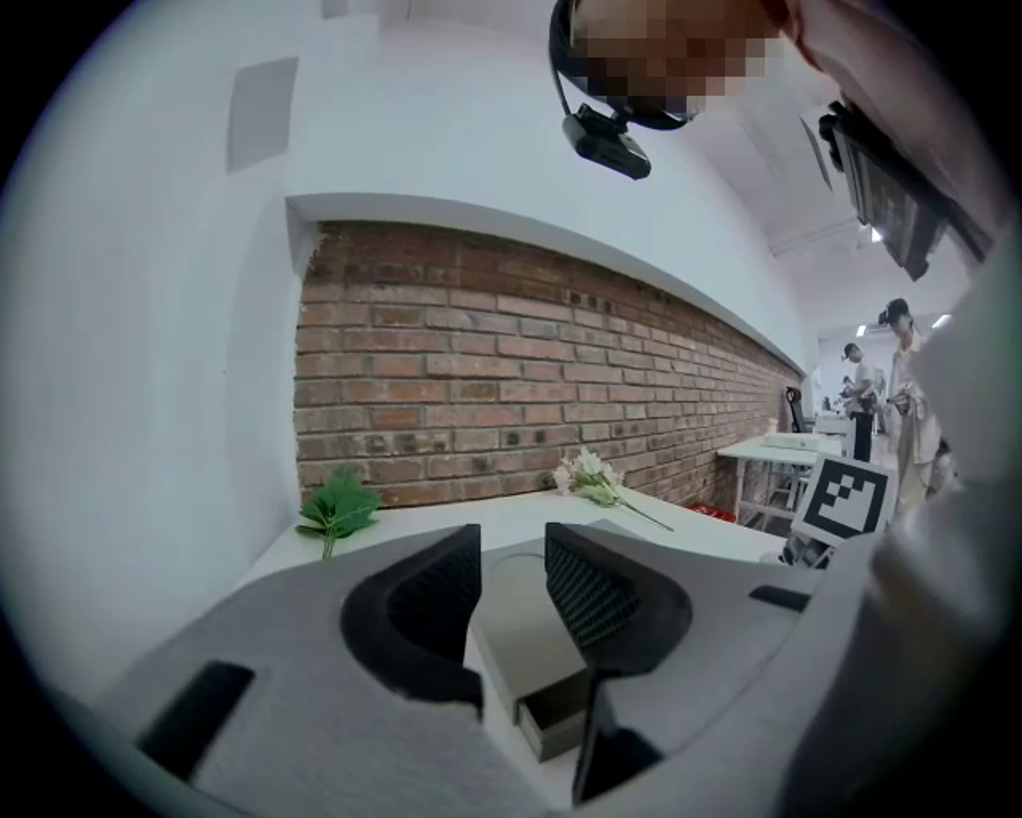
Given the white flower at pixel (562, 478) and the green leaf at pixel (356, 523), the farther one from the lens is the white flower.
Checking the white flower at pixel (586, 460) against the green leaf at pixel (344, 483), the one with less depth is the green leaf.
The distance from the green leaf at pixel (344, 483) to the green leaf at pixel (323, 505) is 0.057 m.
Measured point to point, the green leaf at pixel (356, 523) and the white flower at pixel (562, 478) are 0.455 m apart.
